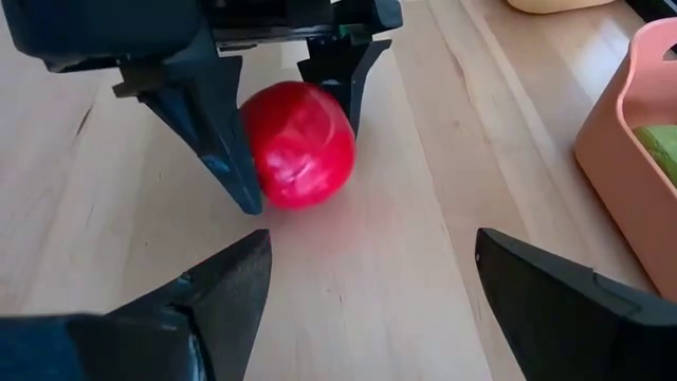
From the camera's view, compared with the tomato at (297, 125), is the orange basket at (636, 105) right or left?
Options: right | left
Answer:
right
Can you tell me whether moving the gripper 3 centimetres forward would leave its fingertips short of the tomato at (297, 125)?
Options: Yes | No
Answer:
Yes
